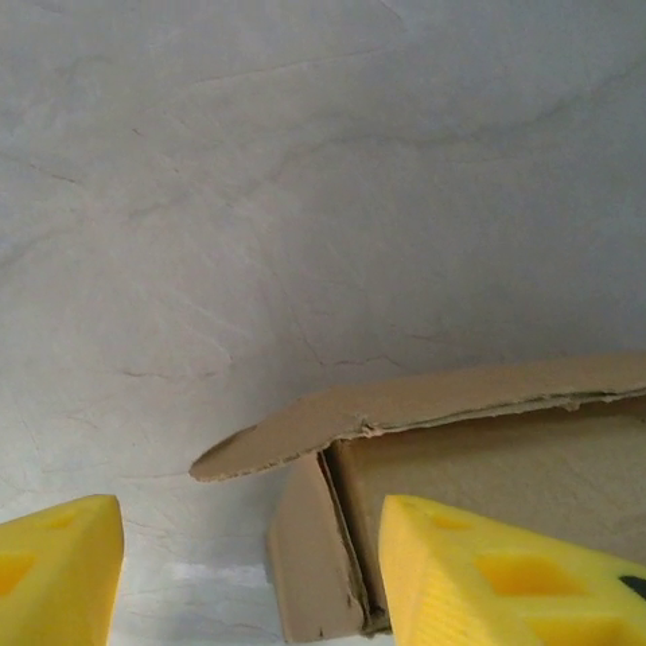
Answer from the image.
Operator: how far to the box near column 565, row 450 from the fingertips
I need it in centimetres.
Robot: Close to 10.1 cm.
